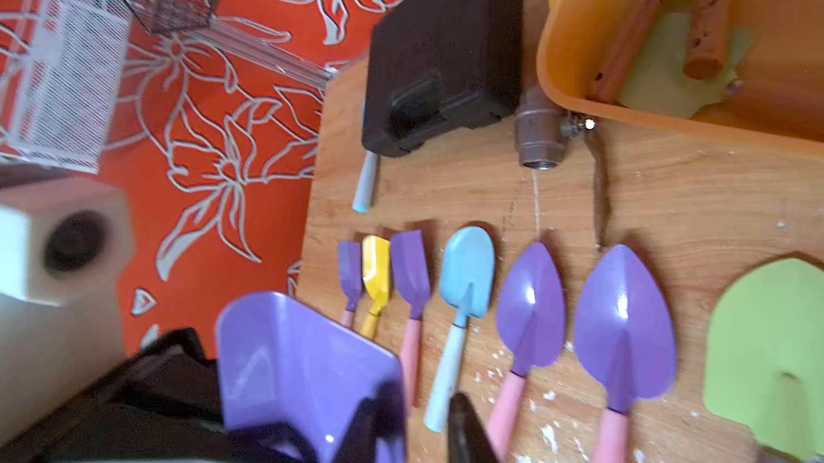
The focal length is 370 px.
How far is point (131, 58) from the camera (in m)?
0.651
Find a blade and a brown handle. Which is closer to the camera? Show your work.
Blade: pixel (623, 326), depth ≈ 27.8 cm
Brown handle: pixel (708, 36), depth ≈ 24.5 cm
Compare the depths: 24.5 < 27.8
Closer: brown handle
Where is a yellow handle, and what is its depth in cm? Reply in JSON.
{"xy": [373, 324], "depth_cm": 52.2}
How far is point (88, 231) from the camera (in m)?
0.138
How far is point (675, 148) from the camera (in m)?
0.278
